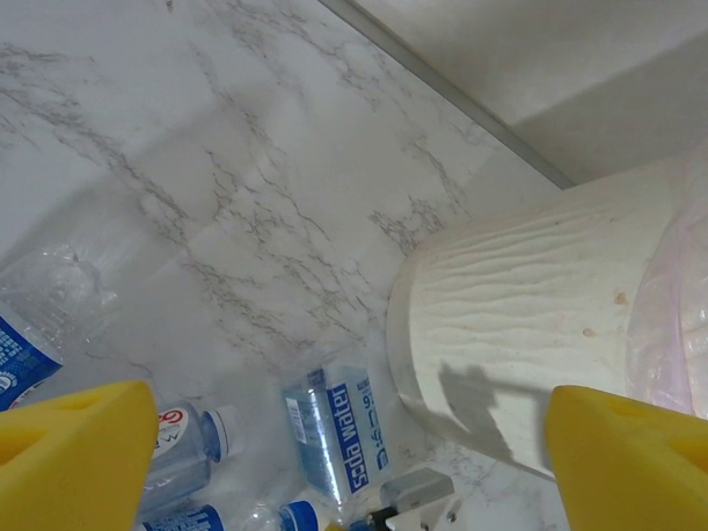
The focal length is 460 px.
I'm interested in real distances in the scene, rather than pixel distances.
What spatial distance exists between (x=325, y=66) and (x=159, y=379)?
297mm

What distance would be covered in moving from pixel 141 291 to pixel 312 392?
13.5cm

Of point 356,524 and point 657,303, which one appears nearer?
point 657,303

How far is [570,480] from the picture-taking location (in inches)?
3.44

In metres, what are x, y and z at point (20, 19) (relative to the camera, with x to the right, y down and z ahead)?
(-0.210, -0.155, 0.280)

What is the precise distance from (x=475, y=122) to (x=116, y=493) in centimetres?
51.9

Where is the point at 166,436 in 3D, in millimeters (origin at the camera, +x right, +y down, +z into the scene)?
(-108, 98, 257)

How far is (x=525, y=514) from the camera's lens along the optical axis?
19.72 inches

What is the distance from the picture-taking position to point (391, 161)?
441 millimetres

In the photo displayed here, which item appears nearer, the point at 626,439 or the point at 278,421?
the point at 626,439

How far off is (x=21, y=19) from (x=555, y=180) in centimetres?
58.5

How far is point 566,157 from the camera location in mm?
605

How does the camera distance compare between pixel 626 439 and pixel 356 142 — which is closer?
pixel 626 439

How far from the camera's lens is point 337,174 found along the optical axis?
404 mm

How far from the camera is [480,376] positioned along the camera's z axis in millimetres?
317

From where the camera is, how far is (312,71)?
400 mm

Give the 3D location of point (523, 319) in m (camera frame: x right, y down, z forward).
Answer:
(0.106, 0.034, 0.285)

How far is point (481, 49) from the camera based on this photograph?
46.8cm

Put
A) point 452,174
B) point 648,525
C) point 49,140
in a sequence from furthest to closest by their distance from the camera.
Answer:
point 452,174 → point 49,140 → point 648,525

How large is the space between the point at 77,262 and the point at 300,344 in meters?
0.17

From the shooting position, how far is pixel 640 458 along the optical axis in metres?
0.07

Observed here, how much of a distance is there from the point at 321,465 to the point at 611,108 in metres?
0.47

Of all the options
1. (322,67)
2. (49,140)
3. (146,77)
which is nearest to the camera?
(49,140)
